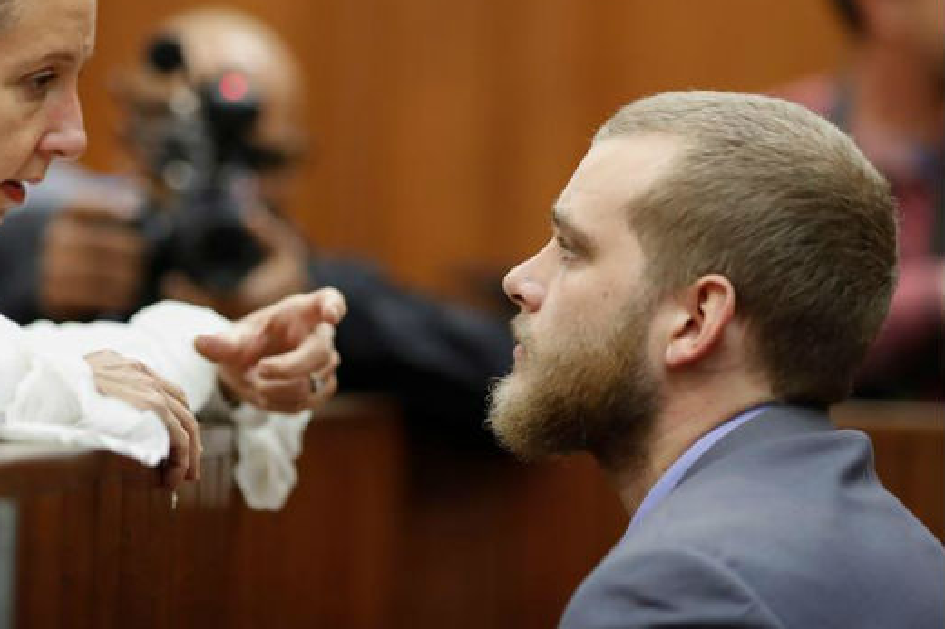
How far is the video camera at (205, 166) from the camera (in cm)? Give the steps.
Endpoints: (165, 36), (155, 298)
Physical size ≈ 18.3 cm
Apparent size = √((165 − 155)² + (298 − 36)²) = 262 px
Focal length ≈ 6660 px
Distance = focal length × physical size / apparent size = 6660 × 18.3 / 262 = 465.2 cm
